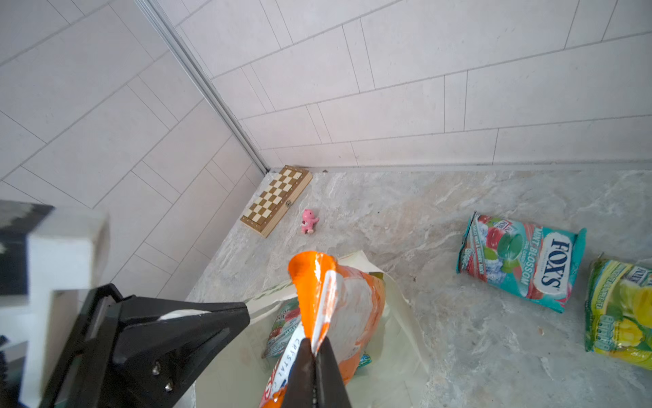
the surface at [155, 243] vs the surface at [433, 194] farther: The surface at [155, 243]
the surface at [43, 47] vs the surface at [326, 393] farther: The surface at [43, 47]
the surface at [572, 274] vs the surface at [219, 290] farther: The surface at [219, 290]
the surface at [338, 65] depth (from camera): 508 millimeters
the surface at [43, 47] distance from the surface at [572, 274]: 1013 millimeters
